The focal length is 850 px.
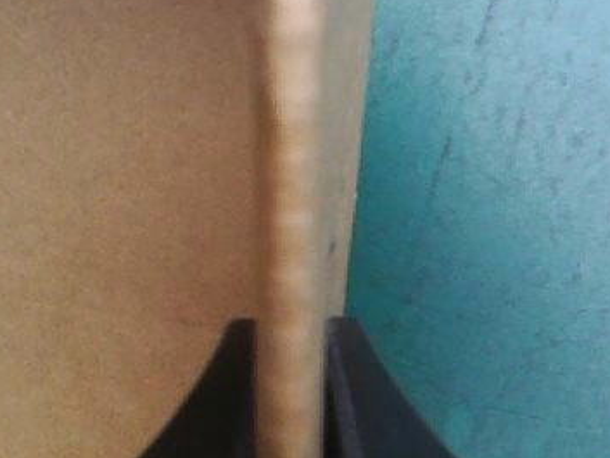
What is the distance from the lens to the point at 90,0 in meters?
0.162

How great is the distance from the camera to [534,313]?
257 millimetres

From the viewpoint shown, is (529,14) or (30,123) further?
(529,14)

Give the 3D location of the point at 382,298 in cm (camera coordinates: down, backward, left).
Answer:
(2.1, -26.6, -2.4)

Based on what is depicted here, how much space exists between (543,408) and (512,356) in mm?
17

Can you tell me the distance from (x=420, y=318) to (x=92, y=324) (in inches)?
4.59

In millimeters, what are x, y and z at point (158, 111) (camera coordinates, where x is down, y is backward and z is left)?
(-23, -166, 29)

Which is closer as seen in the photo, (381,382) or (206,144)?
(381,382)

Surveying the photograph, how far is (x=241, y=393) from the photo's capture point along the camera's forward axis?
0.320ft

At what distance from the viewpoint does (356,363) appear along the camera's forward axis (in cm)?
10.5

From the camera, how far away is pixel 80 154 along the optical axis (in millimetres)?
169

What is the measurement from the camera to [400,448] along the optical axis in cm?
8.8

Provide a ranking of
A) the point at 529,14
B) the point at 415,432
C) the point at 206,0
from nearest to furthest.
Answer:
the point at 415,432 → the point at 206,0 → the point at 529,14

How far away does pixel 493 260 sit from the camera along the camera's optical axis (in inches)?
10.21

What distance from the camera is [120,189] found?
17.1cm

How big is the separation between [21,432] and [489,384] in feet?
0.449

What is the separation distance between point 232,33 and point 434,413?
0.482 ft

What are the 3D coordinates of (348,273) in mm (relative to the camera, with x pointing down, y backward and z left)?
(14, -267, -13)

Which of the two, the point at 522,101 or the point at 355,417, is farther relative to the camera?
the point at 522,101

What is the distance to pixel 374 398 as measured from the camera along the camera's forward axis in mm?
97

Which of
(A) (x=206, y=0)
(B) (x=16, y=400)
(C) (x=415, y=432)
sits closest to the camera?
(C) (x=415, y=432)

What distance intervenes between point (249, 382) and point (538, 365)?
17.6cm

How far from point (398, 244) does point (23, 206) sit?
4.97 inches
